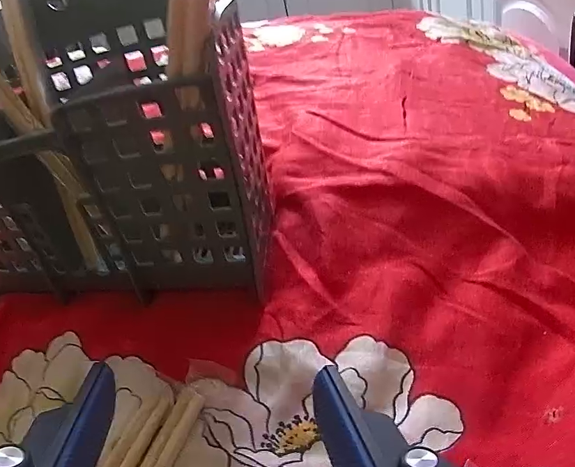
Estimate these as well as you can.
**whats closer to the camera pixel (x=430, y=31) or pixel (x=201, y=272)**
pixel (x=201, y=272)

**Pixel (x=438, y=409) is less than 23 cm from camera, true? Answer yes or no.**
yes

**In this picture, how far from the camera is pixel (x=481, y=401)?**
approx. 13.9 cm

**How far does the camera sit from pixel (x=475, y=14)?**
approx. 78.0 cm

